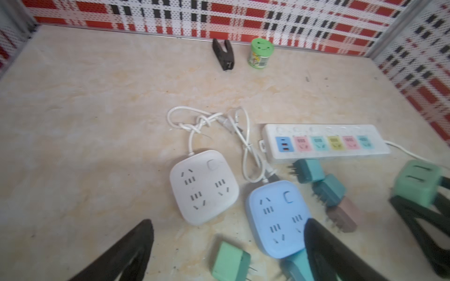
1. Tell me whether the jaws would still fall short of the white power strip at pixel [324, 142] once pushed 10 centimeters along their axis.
Yep
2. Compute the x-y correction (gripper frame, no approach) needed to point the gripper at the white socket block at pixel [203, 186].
3.8 centimeters to the left, 9.0 centimeters down
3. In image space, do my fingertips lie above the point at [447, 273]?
Yep
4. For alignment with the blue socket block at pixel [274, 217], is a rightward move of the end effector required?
Yep
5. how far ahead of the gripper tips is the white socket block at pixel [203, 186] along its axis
13.3 centimeters
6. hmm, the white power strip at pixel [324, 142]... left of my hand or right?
Right
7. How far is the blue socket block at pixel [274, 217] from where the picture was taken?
25.0 centimeters
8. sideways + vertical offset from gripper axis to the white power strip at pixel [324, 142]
21.2 centimeters to the right, 7.4 centimeters down
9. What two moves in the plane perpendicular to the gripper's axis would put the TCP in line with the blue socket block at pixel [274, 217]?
7.5 centimeters to the right, 12.8 centimeters down
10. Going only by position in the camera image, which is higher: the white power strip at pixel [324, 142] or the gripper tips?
The white power strip at pixel [324, 142]
